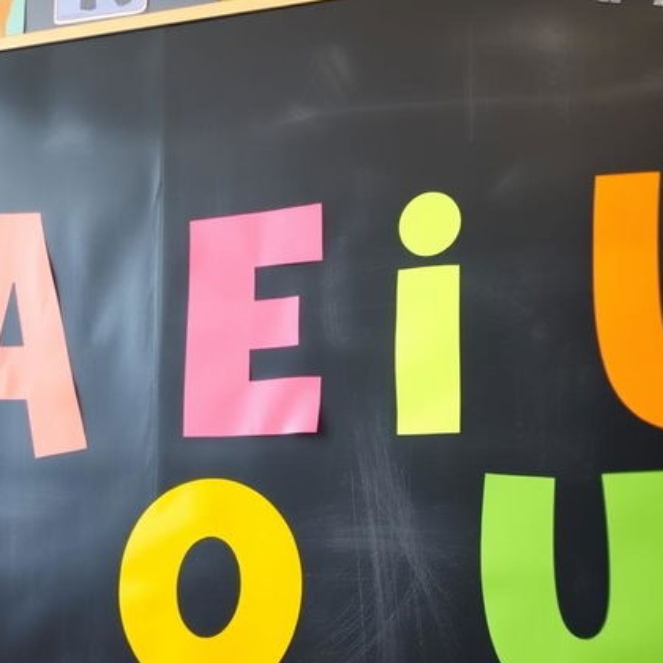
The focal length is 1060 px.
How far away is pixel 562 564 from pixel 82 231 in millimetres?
1031

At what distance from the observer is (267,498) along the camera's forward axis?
174cm

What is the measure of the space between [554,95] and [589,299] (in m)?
0.32

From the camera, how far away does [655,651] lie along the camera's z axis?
4.80ft

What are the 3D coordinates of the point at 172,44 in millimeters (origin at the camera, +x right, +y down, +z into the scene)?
(-280, -506, 1898)

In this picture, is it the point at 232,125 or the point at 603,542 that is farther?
the point at 232,125

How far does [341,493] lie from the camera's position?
5.52ft

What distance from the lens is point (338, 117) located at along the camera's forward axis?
176 centimetres

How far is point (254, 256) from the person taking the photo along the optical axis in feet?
5.86

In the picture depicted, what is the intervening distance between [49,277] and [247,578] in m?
0.67

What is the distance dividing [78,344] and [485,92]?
2.75 ft

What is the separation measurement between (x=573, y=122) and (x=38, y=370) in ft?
3.38

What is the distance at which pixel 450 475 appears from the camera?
1.62 meters

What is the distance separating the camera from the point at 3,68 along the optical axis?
2.04 meters

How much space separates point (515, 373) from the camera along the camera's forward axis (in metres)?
1.60

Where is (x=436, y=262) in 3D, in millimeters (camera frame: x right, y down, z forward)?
(166, -109, 1670)

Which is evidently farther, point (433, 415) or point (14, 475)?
point (14, 475)

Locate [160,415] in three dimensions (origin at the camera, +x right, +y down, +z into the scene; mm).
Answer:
(-295, 146, 1832)

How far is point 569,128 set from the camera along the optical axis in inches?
63.7

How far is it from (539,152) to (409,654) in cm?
80
